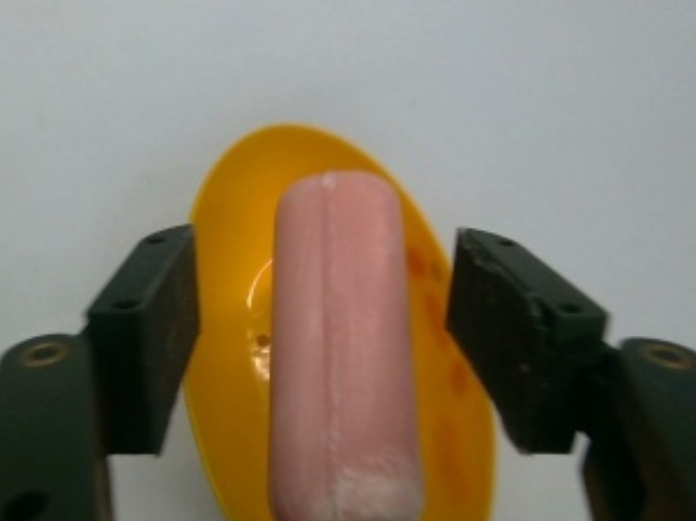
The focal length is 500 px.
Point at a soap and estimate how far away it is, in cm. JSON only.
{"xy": [344, 459], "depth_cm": 9.0}
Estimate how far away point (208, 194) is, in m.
0.140
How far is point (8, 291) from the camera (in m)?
0.185
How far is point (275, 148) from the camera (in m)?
0.148
